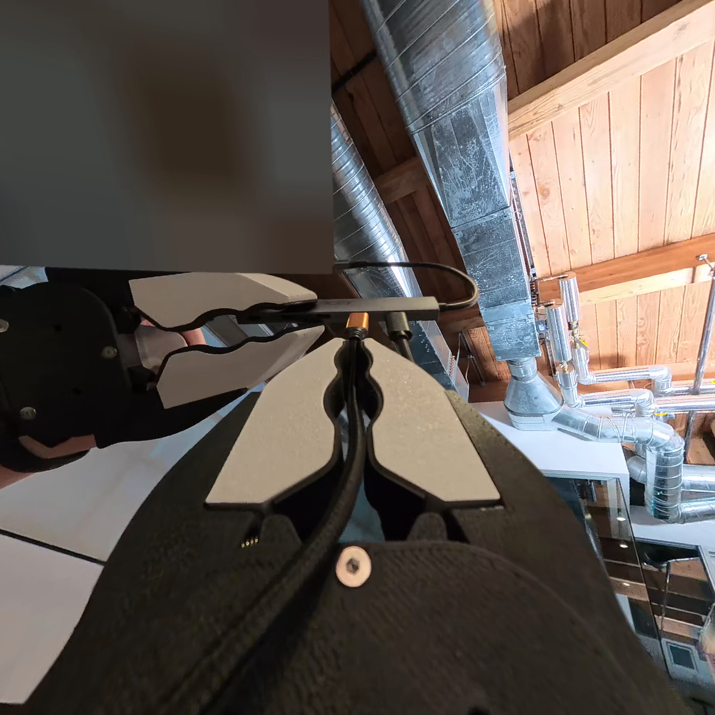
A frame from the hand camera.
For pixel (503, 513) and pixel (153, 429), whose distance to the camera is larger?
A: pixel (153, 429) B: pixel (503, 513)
A
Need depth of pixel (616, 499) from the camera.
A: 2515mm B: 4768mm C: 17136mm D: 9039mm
A
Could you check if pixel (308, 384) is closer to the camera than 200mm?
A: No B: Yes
B
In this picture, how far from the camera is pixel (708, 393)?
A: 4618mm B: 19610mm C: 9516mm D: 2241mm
D
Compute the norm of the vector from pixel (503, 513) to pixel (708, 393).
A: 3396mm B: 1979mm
A
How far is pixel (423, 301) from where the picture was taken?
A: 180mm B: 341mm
A
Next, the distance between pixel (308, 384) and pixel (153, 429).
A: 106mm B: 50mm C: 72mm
A
